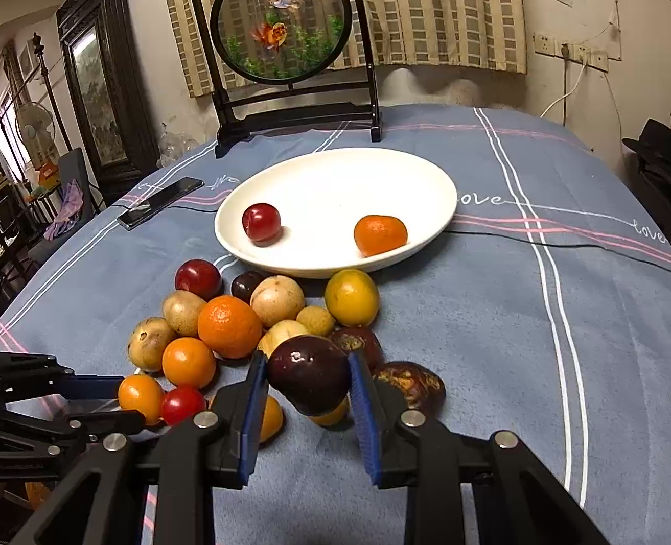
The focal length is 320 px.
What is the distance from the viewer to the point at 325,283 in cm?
26.1

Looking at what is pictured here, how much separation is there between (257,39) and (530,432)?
0.74 metres

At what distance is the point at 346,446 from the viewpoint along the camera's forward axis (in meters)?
0.16

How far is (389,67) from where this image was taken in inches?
40.06

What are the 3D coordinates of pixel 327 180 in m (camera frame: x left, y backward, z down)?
(0.009, -0.403, -0.121)

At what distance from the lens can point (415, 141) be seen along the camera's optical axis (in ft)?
1.64

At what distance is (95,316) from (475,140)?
601 millimetres

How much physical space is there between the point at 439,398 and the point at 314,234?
20.9 cm

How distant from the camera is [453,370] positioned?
0.18m

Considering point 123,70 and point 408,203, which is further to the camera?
point 123,70

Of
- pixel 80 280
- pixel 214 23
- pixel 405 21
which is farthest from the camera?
pixel 405 21

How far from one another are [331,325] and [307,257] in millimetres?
97

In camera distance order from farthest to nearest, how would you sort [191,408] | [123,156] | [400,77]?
[123,156] > [400,77] > [191,408]

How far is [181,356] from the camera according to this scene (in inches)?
7.21

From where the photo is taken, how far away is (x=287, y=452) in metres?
0.16

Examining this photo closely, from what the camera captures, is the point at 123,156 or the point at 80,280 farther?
the point at 123,156

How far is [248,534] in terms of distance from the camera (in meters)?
0.12

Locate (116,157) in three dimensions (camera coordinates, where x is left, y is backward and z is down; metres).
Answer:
(1.267, -1.422, -0.691)

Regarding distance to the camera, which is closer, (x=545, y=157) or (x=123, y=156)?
(x=545, y=157)

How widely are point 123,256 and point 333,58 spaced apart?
1.706 ft

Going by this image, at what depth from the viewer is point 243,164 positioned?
537 mm

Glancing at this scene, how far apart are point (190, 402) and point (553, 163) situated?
1.761ft

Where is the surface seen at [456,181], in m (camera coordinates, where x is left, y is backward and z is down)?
(-0.156, -0.370, -0.116)
